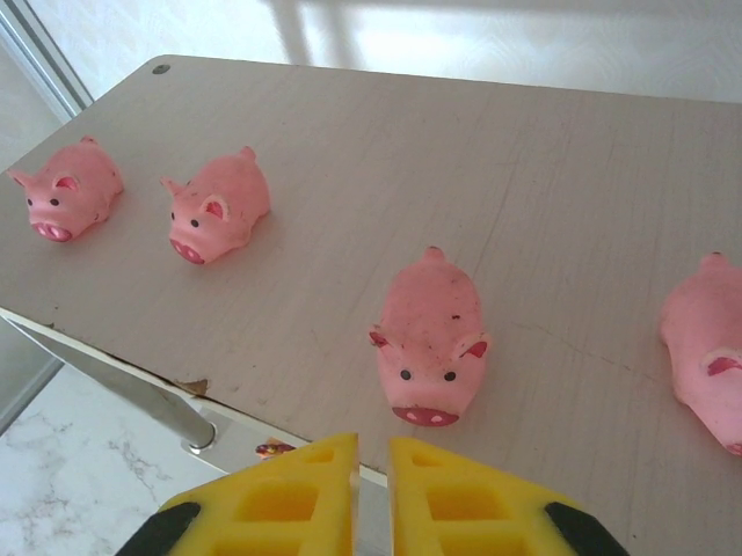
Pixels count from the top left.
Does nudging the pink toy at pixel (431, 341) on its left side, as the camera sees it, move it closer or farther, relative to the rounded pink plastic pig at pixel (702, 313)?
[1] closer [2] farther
[1]

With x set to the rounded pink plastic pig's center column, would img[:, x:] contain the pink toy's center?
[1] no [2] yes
[1]

